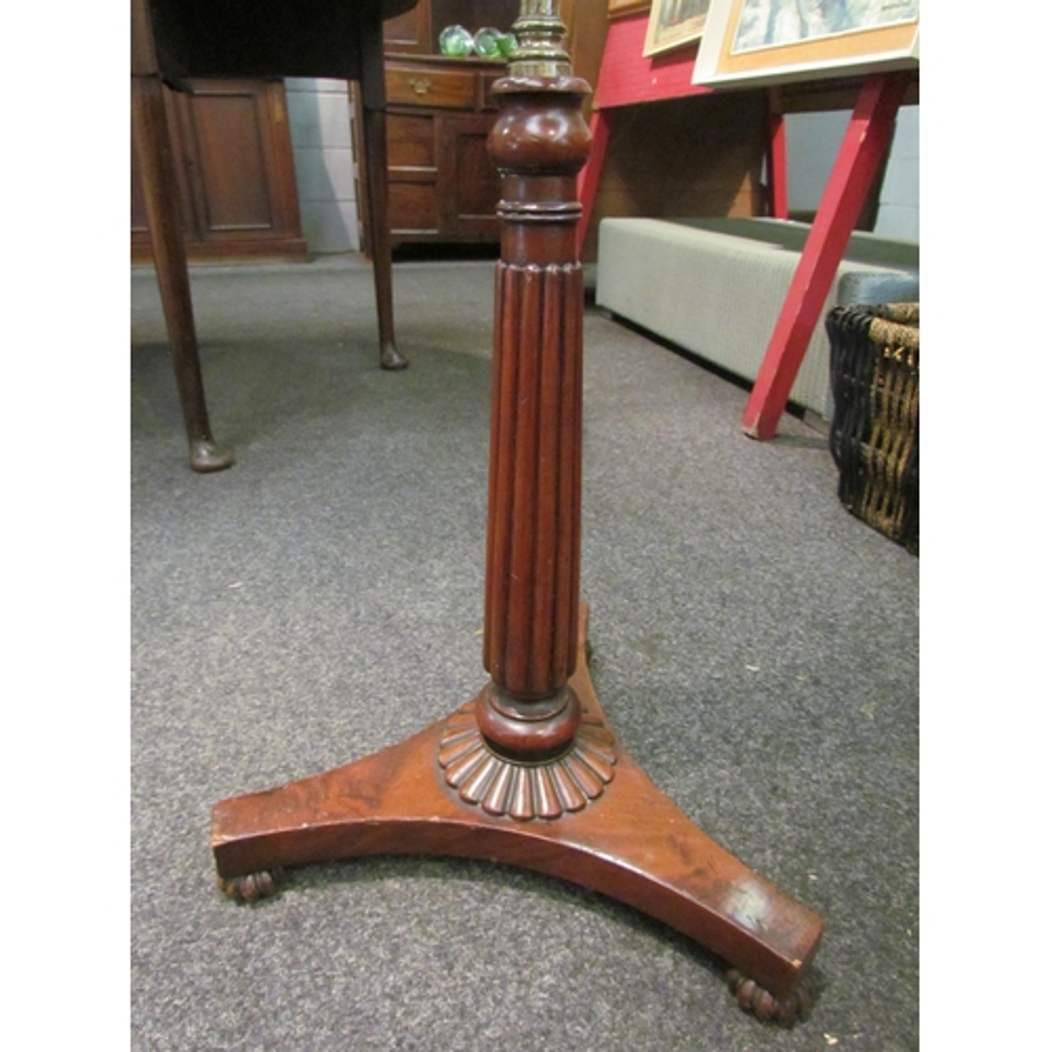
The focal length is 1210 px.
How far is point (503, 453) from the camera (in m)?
0.871
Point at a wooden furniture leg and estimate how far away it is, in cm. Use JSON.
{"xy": [173, 266], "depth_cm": 150.8}
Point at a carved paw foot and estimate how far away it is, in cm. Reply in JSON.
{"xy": [769, 1000], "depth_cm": 86.1}
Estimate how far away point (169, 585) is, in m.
1.318
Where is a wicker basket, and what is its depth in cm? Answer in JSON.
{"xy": [878, 415], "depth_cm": 141.9}
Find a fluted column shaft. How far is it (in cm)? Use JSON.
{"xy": [537, 415], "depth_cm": 85.2}
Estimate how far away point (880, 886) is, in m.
0.960
